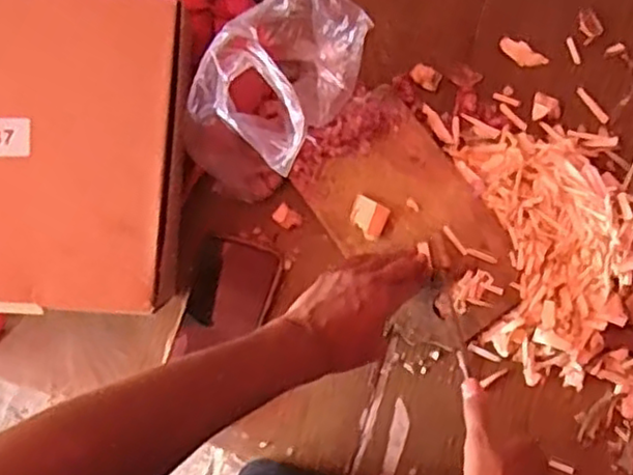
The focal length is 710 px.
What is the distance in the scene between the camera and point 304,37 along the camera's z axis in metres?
0.654

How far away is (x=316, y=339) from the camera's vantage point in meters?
0.539

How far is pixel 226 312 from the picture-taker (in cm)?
79.9

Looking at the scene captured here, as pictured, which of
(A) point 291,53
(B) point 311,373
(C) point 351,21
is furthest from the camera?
(A) point 291,53

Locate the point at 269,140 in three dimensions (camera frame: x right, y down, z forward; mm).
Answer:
(-34, -74, 542)

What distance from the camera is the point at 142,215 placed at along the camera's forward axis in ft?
1.897

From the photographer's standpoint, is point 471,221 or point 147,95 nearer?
point 147,95

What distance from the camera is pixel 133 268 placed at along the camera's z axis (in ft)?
1.905

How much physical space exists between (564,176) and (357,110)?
20.8 centimetres

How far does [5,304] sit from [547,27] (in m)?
0.568

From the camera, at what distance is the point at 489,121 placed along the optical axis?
0.694 metres

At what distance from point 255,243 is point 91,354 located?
0.189 metres

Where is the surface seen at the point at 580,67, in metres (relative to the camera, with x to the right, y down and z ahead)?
(0.269, -0.172, 0.699)

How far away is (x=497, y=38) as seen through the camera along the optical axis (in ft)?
2.357

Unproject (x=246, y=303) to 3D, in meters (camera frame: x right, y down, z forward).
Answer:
(-0.077, 0.073, 0.801)

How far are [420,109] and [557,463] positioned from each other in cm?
35.7

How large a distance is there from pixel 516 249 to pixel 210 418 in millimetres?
341

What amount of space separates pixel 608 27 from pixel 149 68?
0.458 meters

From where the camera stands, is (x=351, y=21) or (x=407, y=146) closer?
(x=351, y=21)

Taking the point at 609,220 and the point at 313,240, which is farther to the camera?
the point at 313,240

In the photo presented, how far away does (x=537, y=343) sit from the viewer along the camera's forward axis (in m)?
0.644

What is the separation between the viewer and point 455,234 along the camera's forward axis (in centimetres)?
67.3

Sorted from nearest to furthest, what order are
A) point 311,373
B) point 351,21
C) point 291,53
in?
point 311,373, point 351,21, point 291,53
